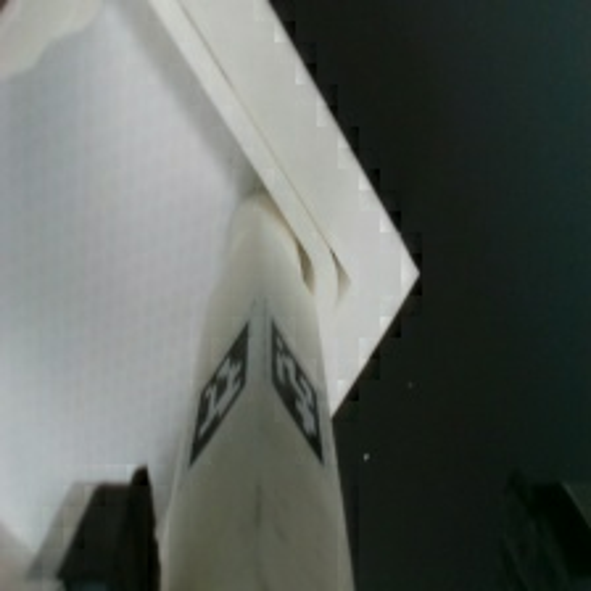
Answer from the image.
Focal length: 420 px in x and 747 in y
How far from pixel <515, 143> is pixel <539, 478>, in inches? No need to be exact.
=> ~5 inches
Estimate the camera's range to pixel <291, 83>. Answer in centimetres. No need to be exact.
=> ~15 centimetres
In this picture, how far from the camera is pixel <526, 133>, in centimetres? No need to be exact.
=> ~19 centimetres
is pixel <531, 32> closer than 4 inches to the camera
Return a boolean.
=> false
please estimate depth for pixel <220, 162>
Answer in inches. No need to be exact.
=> ~7 inches
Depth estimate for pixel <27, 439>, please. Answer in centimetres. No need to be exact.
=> ~20 centimetres
